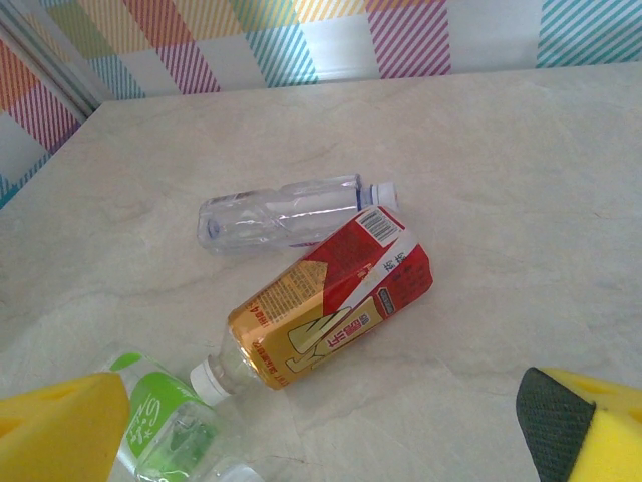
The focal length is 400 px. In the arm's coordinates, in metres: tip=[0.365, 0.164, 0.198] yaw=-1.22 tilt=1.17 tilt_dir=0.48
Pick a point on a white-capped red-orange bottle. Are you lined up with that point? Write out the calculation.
White-capped red-orange bottle: pixel (330, 301)
Spot straight below the gripper: below the picture
Offset right in the picture ≈ -0.031 m
Offset up in the picture ≈ 0.101 m
Picture right, in the arm's axes = (cos(yaw), sin(yaw)) = (cos(-1.22), sin(-1.22)) = (0.344, -0.939)
Picture up, in the arm's axes = (-sin(yaw), cos(yaw)) = (0.939, 0.344)
Move = offset right * picture right + offset up * picture up = -0.031 * (0.344, -0.939) + 0.101 * (0.939, 0.344) = (0.084, 0.064) m
New position = tip + move = (0.365, 0.164) + (0.084, 0.064) = (0.449, 0.228) m
Distance to move = sqrt(0.084^2 + 0.064^2) = 0.106 m
Lined up (within 0.02 m)? 0.106 >= 0.02, so no
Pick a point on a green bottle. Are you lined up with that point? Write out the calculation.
Green bottle: pixel (166, 422)
Spot straight below the gripper: below the picture
Offset right in the picture ≈ -0.142 m
Offset up in the picture ≈ 0.038 m
Picture right, in the arm's axes = (cos(yaw), sin(yaw)) = (cos(-1.22), sin(-1.22)) = (0.344, -0.939)
Picture up, in the arm's axes = (-sin(yaw), cos(yaw)) = (0.939, 0.344)
Move = offset right * picture right + offset up * picture up = -0.142 * (0.344, -0.939) + 0.038 * (0.939, 0.344) = (-0.013, 0.146) m
New position = tip + move = (0.365, 0.164) + (-0.013, 0.146) = (0.352, 0.310) m
Distance to move = sqrt((-0.013)^2 + 0.146^2) = 0.147 m
Lined up (within 0.02 m)? 0.147 >= 0.02, so no
